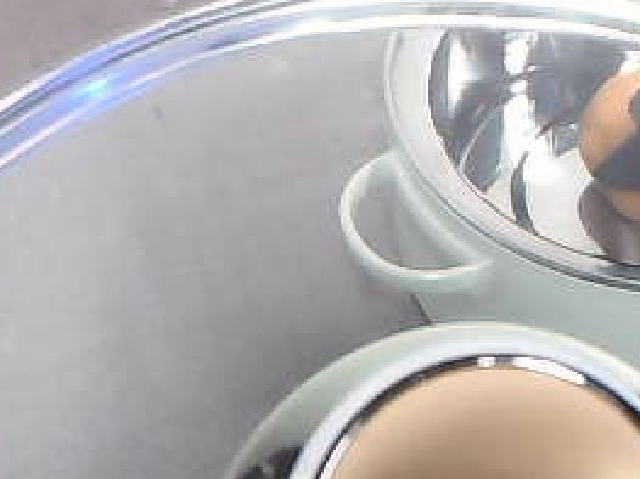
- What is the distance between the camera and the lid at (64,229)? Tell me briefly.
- Somewhere near 24.2 inches.
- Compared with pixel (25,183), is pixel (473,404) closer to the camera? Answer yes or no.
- yes
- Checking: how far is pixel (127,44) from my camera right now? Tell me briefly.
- Roughly 6.8 inches from the viewpoint.
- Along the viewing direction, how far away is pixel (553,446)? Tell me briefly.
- Close to 4.1 inches.
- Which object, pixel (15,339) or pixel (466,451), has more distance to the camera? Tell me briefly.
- I think pixel (15,339).
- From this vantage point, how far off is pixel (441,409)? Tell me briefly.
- Roughly 4.3 inches from the viewpoint.
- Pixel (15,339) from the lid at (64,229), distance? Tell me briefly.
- That's roughly 2.7 inches.
